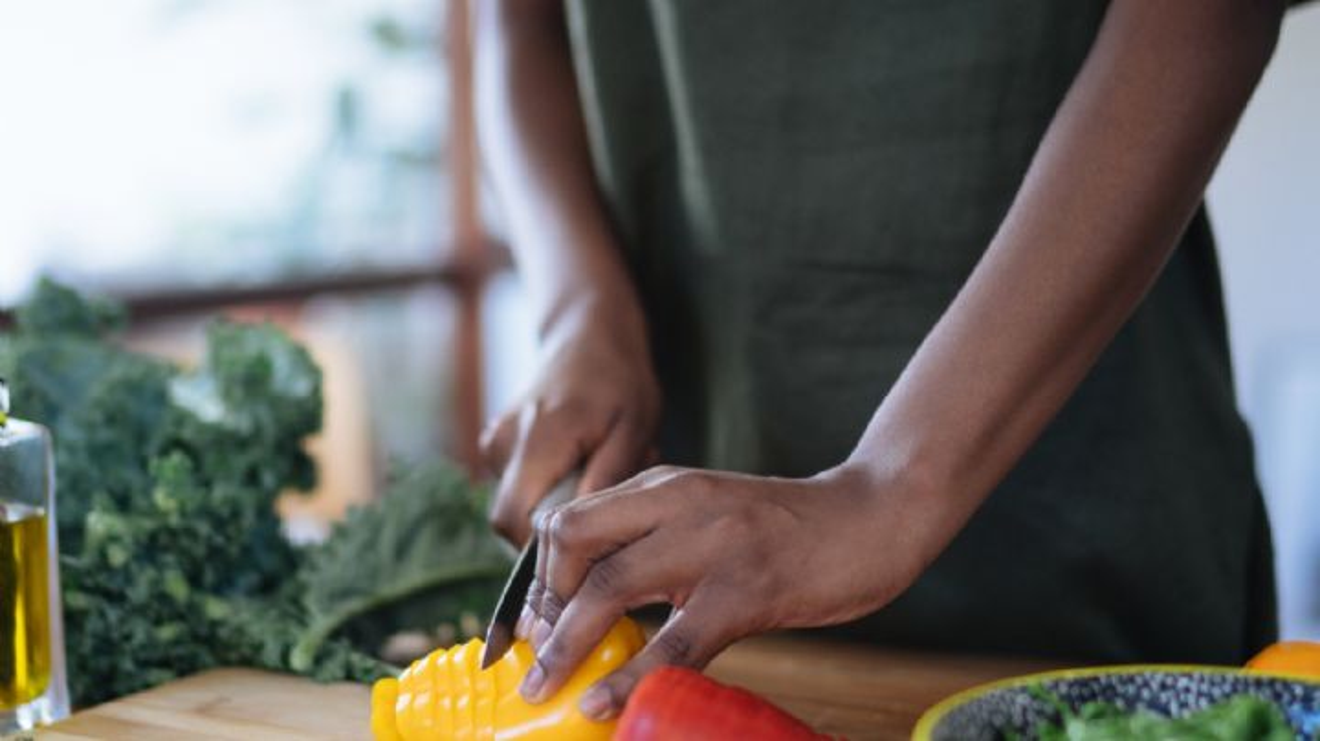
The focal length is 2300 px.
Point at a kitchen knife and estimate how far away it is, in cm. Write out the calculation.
Pixel: (521, 578)
Endpoints: (483, 668), (571, 474)
Size in the image = sqrt((571 - 483)**2 + (668 - 474)**2) = 213 px
Physical size ~ 9.5 cm
Distance = focal length * physical size / size in the image = 2300 * 9.5 / 213 = 102.6 cm
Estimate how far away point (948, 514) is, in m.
1.003
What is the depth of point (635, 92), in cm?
139.3
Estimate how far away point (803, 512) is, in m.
0.978
